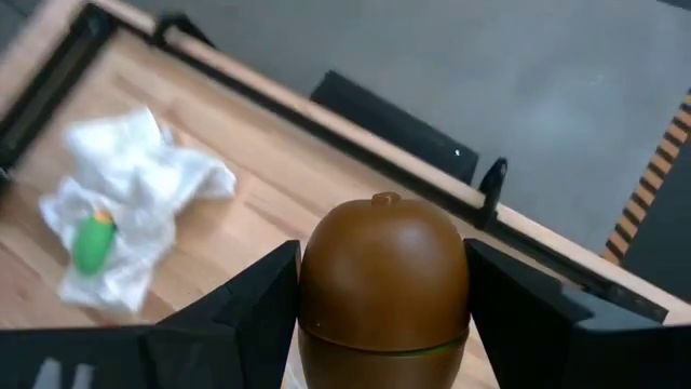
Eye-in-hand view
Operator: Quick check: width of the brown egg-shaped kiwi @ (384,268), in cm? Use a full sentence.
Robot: The breadth of the brown egg-shaped kiwi @ (384,268) is about 4.4 cm.
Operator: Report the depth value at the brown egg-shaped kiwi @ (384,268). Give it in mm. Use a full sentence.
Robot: Seen from the camera, the brown egg-shaped kiwi @ (384,268) lies at a depth of 83 mm.
